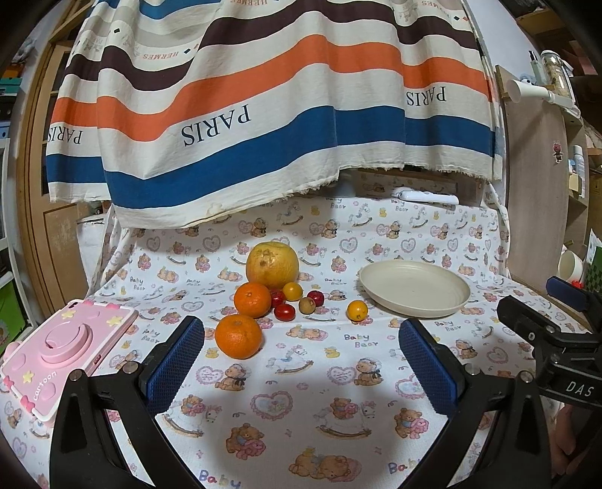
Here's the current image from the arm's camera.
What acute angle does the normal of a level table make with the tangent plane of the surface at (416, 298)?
89°
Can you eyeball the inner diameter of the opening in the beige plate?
18.5 centimetres
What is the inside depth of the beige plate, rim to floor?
2.2 centimetres
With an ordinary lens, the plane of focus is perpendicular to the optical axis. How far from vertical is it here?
16°
